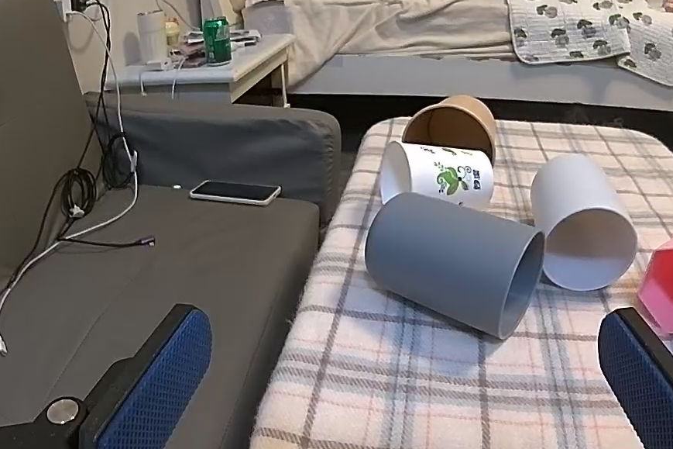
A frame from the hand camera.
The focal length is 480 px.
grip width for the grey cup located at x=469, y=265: 6.5 centimetres
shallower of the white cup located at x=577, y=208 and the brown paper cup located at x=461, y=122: the white cup
